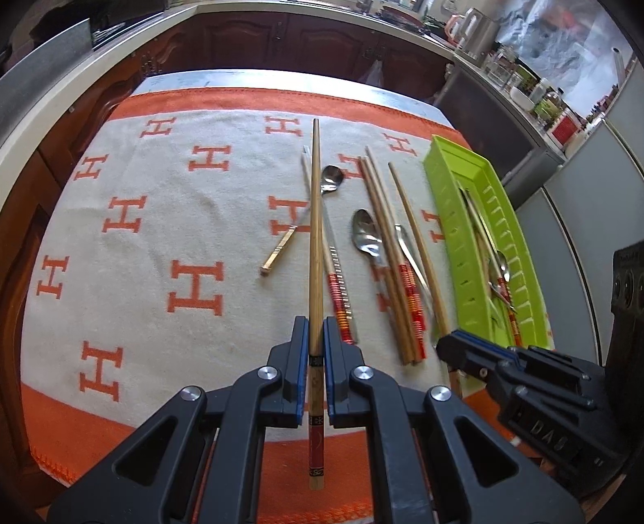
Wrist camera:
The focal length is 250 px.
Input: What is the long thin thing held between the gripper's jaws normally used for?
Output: It is a chopstick, normally used in a pair for picking up food.
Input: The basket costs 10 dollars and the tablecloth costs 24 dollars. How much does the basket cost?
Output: 10 dollars
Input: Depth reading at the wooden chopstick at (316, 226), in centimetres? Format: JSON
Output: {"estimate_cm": 15.4}
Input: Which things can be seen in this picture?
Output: There are chopsticks, metal spoons, a green plastic basket, a patterned cloth, a black gripper, and kitchen cabinets and counters.
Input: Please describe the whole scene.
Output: A black two-jawed gripper is holding a chopstick above a table in a kitchen. The table is covered with a patterned cloth, with more chopsticks and some spoons lying on it beside a green basket that also holds utensils. Behind it are dark wooden cabinets and a counter with various kitchen items.
